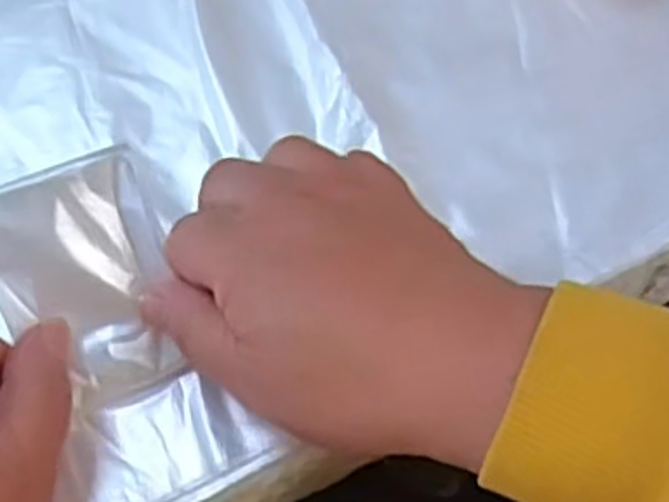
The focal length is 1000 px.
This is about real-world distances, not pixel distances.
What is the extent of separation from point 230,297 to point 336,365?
0.044 m

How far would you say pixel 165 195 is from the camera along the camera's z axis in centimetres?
38.5

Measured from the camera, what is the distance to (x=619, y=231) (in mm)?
370

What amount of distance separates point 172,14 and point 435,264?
0.173 metres

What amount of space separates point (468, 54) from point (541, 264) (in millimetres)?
95

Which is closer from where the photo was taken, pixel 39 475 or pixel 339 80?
pixel 39 475

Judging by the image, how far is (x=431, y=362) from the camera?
283mm

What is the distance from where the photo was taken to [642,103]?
1.292ft

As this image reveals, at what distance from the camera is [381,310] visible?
290 millimetres

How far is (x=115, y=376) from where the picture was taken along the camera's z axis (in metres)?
0.353

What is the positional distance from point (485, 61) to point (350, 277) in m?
0.149

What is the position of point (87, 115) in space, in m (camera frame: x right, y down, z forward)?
(-0.098, -0.054, 0.396)

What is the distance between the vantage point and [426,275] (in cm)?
30.6

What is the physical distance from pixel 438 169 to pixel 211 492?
14.9 cm

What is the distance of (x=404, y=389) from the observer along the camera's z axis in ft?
0.930

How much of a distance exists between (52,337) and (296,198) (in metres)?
0.096

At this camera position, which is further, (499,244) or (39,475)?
(499,244)

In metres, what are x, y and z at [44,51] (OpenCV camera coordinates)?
(-0.118, -0.082, 0.408)

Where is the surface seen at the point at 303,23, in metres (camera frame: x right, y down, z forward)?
(-0.013, -0.094, 0.411)

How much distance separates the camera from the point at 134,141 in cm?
39.2
